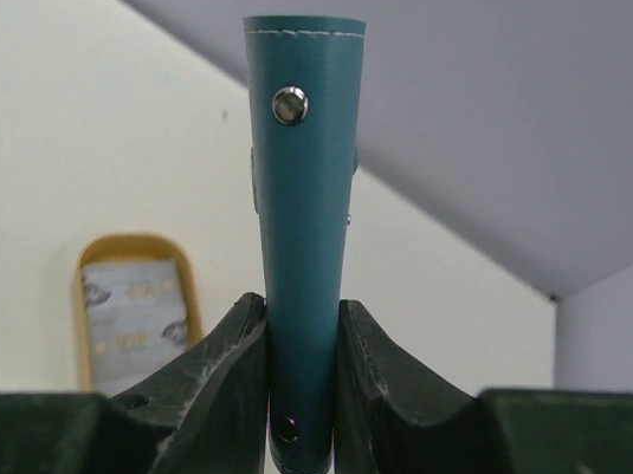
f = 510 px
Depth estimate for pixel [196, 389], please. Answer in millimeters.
76 millimeters
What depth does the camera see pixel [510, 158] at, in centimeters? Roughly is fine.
69 centimeters
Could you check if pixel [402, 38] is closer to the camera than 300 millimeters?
No
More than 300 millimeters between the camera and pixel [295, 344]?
No
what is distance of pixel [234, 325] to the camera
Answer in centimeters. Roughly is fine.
11 centimeters
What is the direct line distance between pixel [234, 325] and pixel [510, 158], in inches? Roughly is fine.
26 inches
